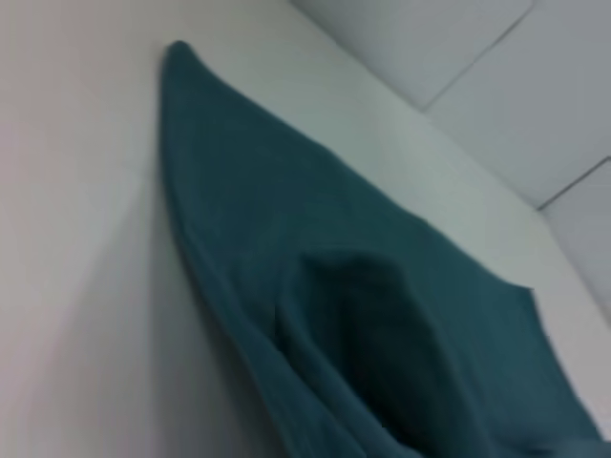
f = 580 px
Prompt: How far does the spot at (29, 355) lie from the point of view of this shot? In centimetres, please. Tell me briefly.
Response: Relative to the camera, the spot at (29, 355) sits at a depth of 21.8 cm.

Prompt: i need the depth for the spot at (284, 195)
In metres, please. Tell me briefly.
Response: The spot at (284, 195) appears at a camera distance of 0.440 m.

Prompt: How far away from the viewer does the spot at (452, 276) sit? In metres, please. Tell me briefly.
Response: In camera coordinates, the spot at (452, 276) has a depth of 0.583 m.

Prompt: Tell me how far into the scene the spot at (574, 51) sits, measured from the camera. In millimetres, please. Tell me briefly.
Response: The camera sees the spot at (574, 51) at a depth of 931 mm.

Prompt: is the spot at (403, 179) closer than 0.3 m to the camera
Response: no

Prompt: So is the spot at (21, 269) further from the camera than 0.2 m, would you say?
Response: yes

